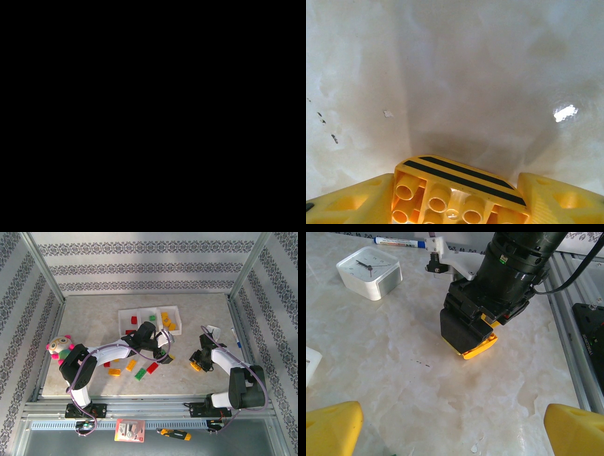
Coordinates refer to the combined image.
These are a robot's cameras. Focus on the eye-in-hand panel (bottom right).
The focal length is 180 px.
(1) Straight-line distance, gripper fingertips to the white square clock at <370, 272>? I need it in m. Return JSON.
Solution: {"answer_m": 0.317}
